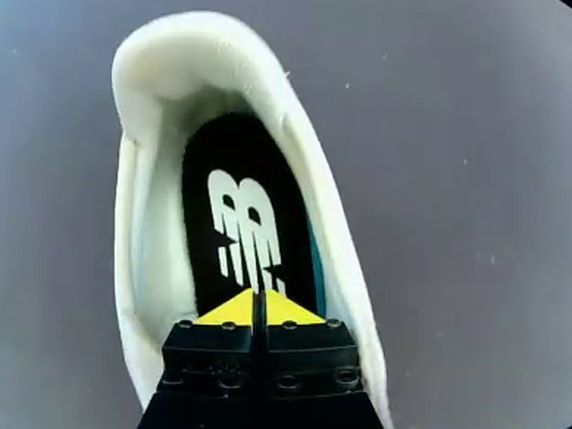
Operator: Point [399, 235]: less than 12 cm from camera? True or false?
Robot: false
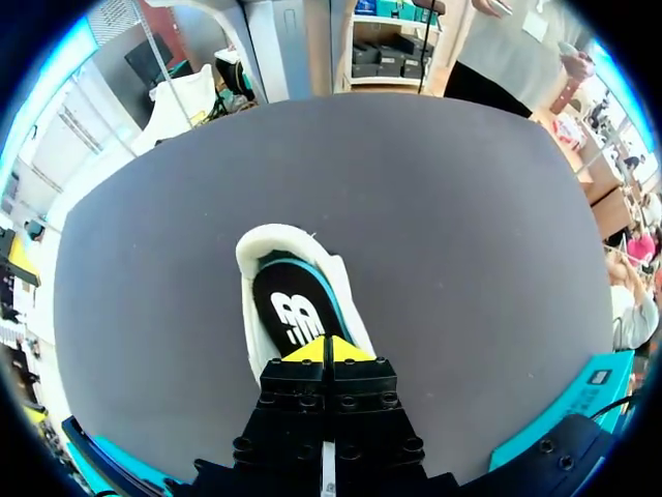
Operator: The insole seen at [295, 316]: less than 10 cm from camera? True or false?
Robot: false
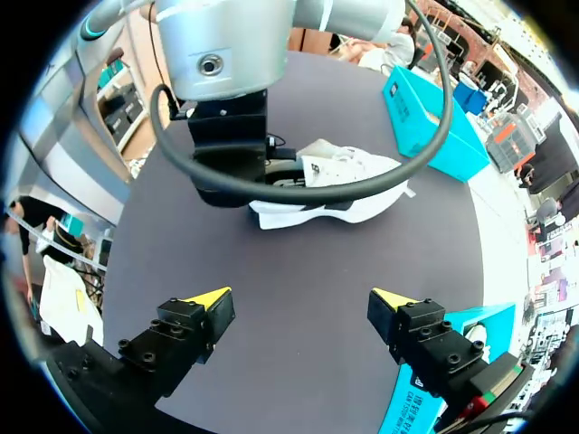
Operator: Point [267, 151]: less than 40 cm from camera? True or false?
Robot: true
